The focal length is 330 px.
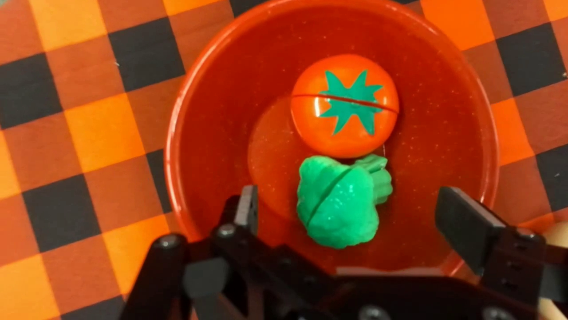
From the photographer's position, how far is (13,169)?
20.5 centimetres

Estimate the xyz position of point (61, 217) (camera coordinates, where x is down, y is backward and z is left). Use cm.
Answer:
(3.5, -20.5, 14.1)

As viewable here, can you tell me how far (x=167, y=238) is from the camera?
106mm

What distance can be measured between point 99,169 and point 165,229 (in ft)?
0.185

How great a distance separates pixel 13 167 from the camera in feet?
0.671

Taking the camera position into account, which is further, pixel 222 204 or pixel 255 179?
pixel 255 179

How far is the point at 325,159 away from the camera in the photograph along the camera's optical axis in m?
0.171

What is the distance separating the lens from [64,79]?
0.677 ft

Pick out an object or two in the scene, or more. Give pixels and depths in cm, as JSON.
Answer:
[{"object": "red bowl", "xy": [212, 133], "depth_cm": 18.0}, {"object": "toy tomato", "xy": [346, 119], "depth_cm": 16.7}, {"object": "broccoli", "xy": [339, 204], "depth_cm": 15.6}]

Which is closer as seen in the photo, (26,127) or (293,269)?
(293,269)

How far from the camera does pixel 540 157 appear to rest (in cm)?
21.5

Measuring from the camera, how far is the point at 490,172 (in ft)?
0.520

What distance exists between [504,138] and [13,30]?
32.3 centimetres

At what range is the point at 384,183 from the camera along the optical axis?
186 mm

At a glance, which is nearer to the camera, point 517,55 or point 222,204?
point 222,204

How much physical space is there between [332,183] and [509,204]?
137mm

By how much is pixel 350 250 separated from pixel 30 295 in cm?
20.0

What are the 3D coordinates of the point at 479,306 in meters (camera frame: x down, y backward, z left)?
(0.034, -0.075, -0.045)
